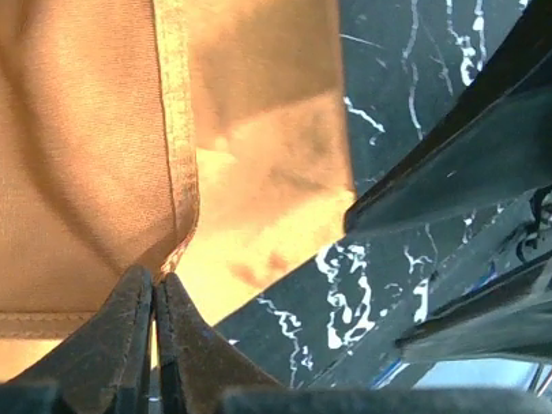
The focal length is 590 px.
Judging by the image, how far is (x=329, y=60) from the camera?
0.266 meters

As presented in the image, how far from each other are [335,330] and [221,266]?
0.145 m

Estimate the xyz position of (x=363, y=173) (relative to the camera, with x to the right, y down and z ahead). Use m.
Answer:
(0.046, -0.018, 0.336)

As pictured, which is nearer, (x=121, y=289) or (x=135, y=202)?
(x=121, y=289)

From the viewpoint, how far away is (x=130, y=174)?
0.166m

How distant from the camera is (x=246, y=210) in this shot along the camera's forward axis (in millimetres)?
280

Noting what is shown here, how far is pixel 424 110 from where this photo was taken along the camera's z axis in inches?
13.71

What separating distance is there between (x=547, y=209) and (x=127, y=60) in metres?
0.443

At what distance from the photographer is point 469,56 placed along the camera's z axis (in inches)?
13.91

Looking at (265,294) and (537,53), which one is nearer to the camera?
(537,53)

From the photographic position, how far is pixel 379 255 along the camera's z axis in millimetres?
391

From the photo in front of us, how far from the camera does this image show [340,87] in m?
0.281

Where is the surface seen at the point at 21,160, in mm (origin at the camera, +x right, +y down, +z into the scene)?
(-76, -14, 167)

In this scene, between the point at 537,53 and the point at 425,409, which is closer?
the point at 425,409

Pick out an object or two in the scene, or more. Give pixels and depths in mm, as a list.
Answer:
- napkin [3,78]: 165 mm

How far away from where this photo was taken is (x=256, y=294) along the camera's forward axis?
32.3 cm

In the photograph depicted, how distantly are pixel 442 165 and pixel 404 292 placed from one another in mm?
248

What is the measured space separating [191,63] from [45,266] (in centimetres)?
9.5
